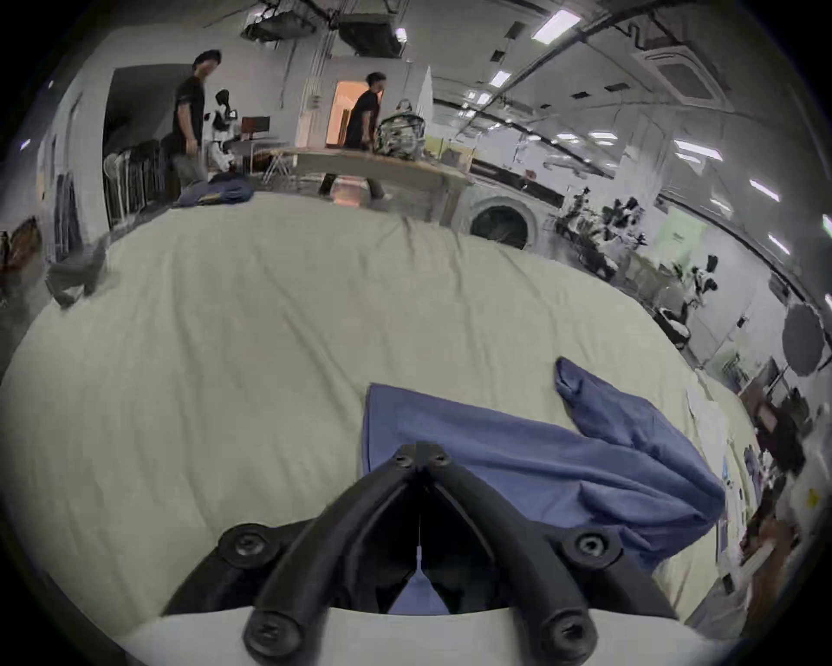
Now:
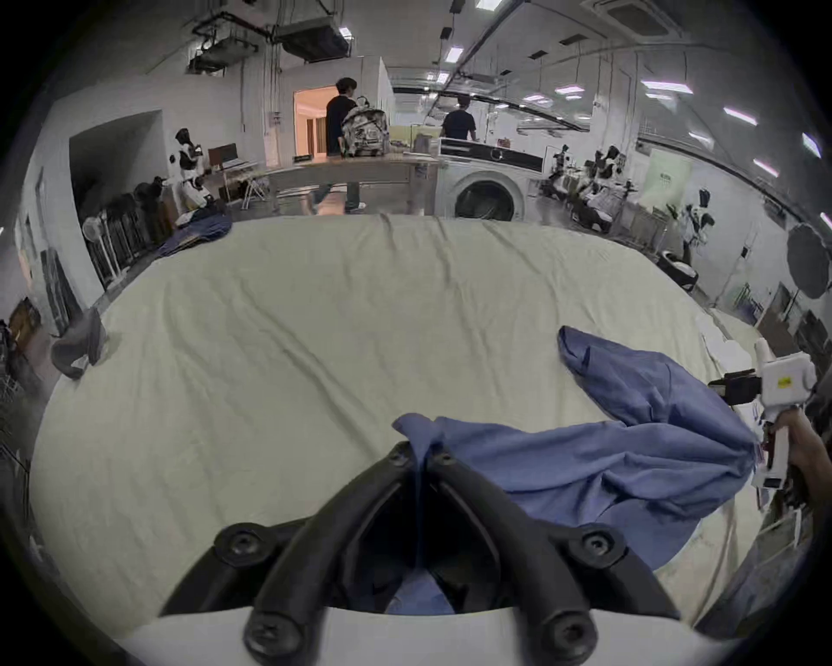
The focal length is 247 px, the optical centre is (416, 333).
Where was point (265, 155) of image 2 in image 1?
[296, 135]
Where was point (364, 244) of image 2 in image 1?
[383, 240]
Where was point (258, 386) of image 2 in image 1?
[257, 353]
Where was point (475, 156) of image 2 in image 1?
[500, 181]
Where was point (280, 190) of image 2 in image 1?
[306, 171]
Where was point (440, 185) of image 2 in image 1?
[462, 201]
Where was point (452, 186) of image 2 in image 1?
[472, 205]
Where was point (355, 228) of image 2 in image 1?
[375, 224]
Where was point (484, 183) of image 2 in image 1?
[503, 208]
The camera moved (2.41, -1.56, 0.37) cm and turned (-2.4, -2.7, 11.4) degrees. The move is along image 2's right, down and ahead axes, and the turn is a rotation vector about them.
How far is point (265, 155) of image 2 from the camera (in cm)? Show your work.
In image 1: (296, 135)
Lens distortion: too large to triangulate
Estimated depth ≈ 376.0 cm
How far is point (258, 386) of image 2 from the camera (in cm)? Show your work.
In image 1: (257, 353)
Lens distortion: too large to triangulate
Estimated depth ≈ 24.4 cm
